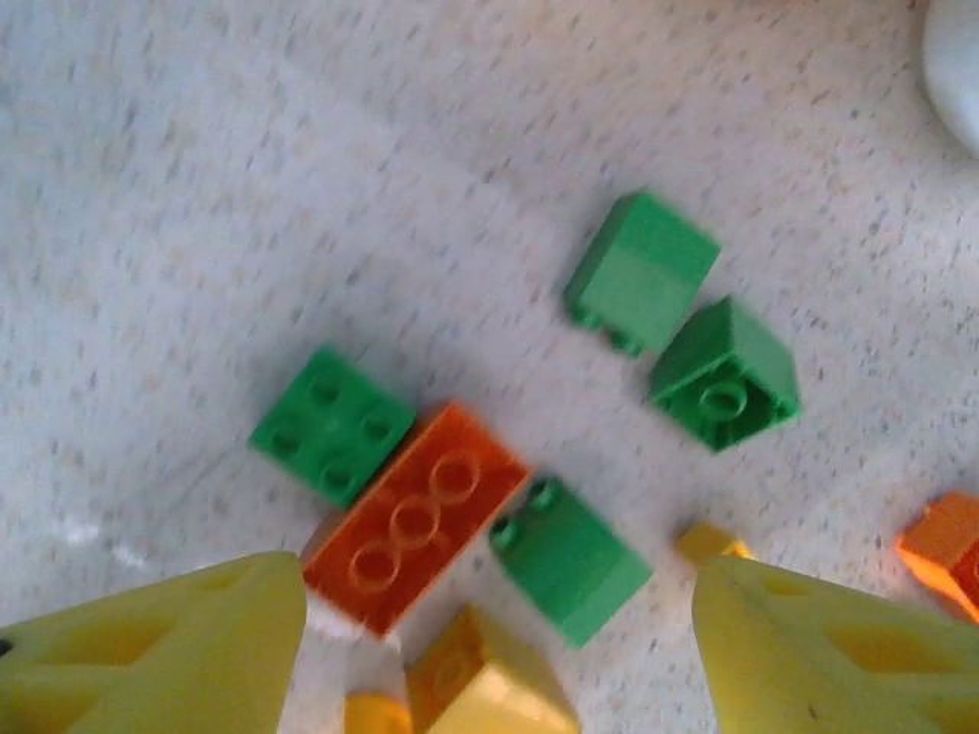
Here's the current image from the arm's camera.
### To put the orange-red brick located at column 416, row 517 where the green brick located at column 571, row 560 is, should it go right or left in the photo?
Right

### Down or up in the picture: which way must the yellow brick located at column 482, row 673 go to end up at the orange-red brick located at column 416, row 517?
Up

### If you start at the yellow brick located at column 482, row 673 and move toward the green brick located at column 571, row 560 in the picture, do you go down or up?
Up

### Will moving the gripper forward by 10 centimeters overshoot the orange-red brick located at column 416, row 517 at the fingertips? Write 1 for yes and 0 for no.
1

